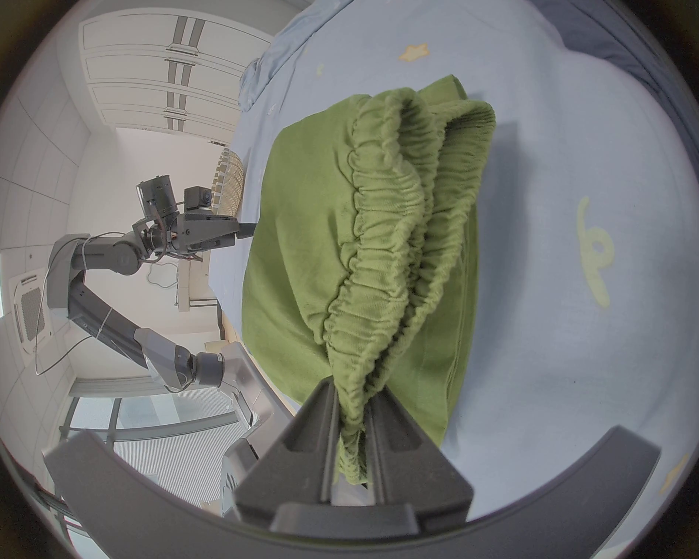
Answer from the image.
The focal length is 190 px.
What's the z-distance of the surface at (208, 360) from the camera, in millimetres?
From the lens, the surface at (208, 360) is about 376 mm away.

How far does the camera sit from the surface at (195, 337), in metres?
In camera coordinates, the surface at (195, 337) has a depth of 2.619 m.

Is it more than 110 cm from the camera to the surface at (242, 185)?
No.

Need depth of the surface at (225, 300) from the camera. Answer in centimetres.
Looking through the camera, the surface at (225, 300) is about 56.5 cm away.

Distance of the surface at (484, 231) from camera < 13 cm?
Yes.

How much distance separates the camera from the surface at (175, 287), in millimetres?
From the viewpoint of this photo, the surface at (175, 287) is 2347 mm away.

